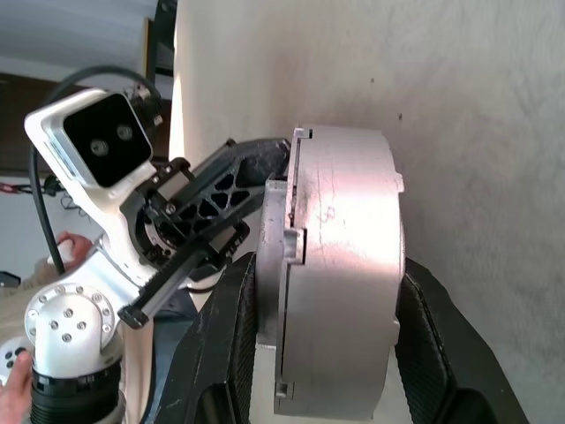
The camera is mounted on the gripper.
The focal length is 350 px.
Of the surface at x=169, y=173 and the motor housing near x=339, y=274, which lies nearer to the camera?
The motor housing near x=339, y=274.
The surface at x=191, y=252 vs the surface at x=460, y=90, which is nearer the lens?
The surface at x=460, y=90.
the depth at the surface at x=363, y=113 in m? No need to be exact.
0.15 meters.
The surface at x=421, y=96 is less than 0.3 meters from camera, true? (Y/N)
Y.
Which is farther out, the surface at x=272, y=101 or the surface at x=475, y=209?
The surface at x=272, y=101.
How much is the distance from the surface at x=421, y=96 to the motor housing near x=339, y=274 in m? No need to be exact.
0.08 meters.
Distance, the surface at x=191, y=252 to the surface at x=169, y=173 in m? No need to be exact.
0.04 meters.
